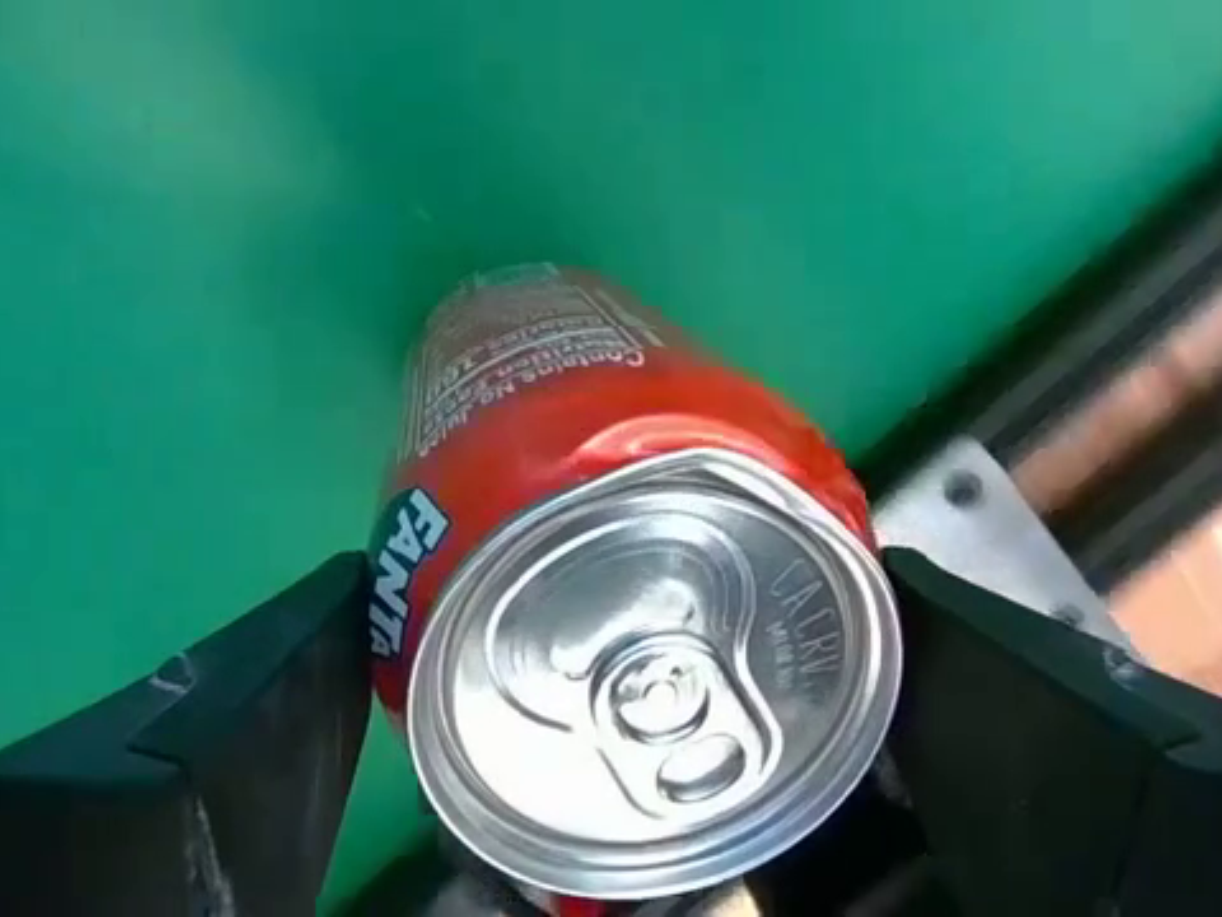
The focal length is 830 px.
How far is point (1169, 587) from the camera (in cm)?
24.8
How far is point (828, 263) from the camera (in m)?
0.207
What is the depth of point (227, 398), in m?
0.201
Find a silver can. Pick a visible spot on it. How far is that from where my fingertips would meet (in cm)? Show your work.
Where the fingertips would meet: pixel (637, 601), depth ≈ 10.9 cm
Silver can: pixel (653, 691), depth ≈ 9.5 cm
Forward = object depth - fingertip depth = 9.5 - 10.9 = -1.4 cm
Right of the fingertips ≈ 0.1 cm
Down from the fingertips ≈ 0.8 cm
Distance = √(forward² + right² + down²) = √((-1.4)² + 0.1² + 0.8²) = 1.6 cm
